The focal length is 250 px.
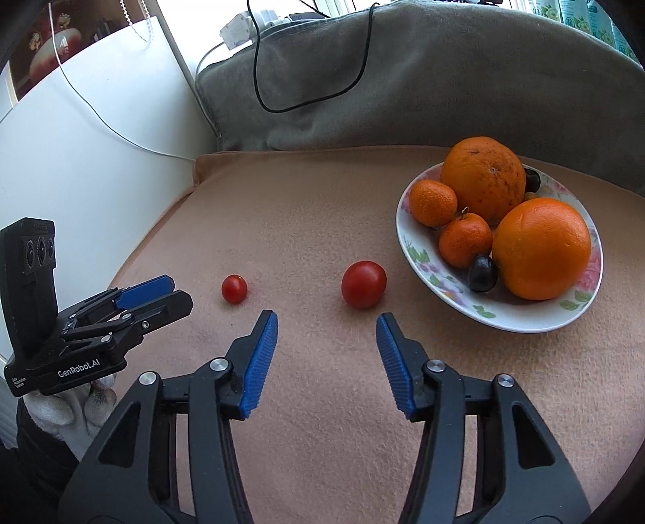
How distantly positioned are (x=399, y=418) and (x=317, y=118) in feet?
1.091

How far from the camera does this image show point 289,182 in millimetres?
319

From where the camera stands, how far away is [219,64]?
0.302m

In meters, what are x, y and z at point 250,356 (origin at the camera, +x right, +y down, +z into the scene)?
(-0.027, 0.037, 0.081)

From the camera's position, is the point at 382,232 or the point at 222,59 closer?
the point at 382,232

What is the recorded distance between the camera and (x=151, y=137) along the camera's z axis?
32.2cm

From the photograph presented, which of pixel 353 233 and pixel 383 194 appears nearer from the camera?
pixel 353 233

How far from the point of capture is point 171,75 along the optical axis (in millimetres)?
305

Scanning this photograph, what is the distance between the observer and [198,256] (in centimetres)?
27.7

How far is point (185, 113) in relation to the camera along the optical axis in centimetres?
36.4

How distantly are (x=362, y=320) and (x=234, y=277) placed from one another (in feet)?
0.389

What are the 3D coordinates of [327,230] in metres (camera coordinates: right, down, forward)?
(0.003, -0.023, 0.238)

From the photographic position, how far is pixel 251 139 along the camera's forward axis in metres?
0.397

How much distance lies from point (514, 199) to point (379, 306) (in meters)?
0.135

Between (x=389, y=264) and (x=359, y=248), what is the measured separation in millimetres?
32

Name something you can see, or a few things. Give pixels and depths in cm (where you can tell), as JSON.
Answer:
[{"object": "smaller tomato", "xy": [234, 288], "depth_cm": 20.8}, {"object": "flowered plate", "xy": [415, 250], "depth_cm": 16.2}, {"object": "bigger tomato", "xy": [364, 284], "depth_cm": 16.2}, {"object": "black cable", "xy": [255, 79]}, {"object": "dark plum", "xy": [481, 274], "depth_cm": 12.8}, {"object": "grey blanket", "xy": [443, 81], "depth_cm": 17.9}]

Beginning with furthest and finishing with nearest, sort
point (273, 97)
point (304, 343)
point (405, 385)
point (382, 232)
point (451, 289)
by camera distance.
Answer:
point (273, 97), point (382, 232), point (304, 343), point (451, 289), point (405, 385)

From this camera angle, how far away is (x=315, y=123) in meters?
0.301
